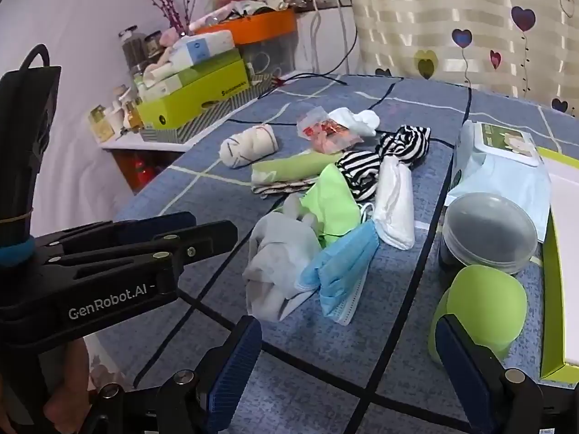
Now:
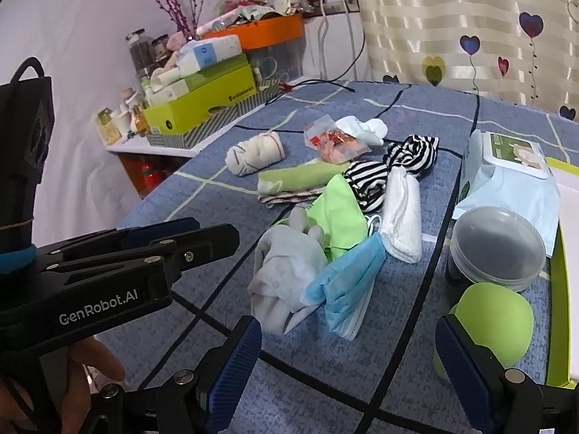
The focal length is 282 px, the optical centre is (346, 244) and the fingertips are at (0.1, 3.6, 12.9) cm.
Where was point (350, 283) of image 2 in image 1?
[343, 267]
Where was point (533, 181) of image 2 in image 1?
[524, 168]
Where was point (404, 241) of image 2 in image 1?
[397, 228]
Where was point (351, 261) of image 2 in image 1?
[345, 247]
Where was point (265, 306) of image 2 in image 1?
[260, 293]
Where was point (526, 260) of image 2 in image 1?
[518, 243]
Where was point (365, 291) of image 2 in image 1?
[359, 277]
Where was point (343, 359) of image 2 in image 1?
[338, 344]
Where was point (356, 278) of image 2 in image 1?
[350, 263]
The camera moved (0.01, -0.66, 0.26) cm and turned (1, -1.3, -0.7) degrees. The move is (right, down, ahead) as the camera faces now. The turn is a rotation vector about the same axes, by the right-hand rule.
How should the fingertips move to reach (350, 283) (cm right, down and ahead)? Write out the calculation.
In image 1: (343, 267)
Lens distortion: small
With the camera's turn undone = (343, 267) rotated by (-1, 1.3, 0.7) degrees = (349, 272)
Shift in y = 272 - 283 = -11 px
Pixels from centre = 272 - 244 = 28 px
Depth = (focal length · move down - pixels from centre · move ahead) / shift = (282 · (-0.66) - 28 · 0.26) / (-11) = (-186.12 - 7.28) / (-11) = -193.4 / (-11) = 17.6 cm
Right of the camera = (x - centre x) · depth / focal length = (350 - 346) · 17.6 / 282 = 0.2 cm
Down from the camera = (y - centre y) · depth / focal length = (283 - 244) · 17.6 / 282 = 2.4 cm
Offset = (right, down, depth) - fingertips = (0.2, 2.4, 17.6) - (0.1, 3.6, 12.9) = (0.1, -1.2, 4.7) cm
Between the fingers? no
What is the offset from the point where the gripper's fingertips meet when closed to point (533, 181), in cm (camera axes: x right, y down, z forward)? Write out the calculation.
In image 1: (524, 168)
Lens distortion: too large to triangulate
Depth by eye ≈ 19.6 cm
Right of the camera ≈ 15.8 cm
Down from the camera ≈ -5.3 cm
Offset = (right, down, depth) - fingertips = (15.8, -5.3, 19.6) - (0.1, 3.6, 12.9) = (15.7, -8.9, 6.7) cm
Between the fingers? no
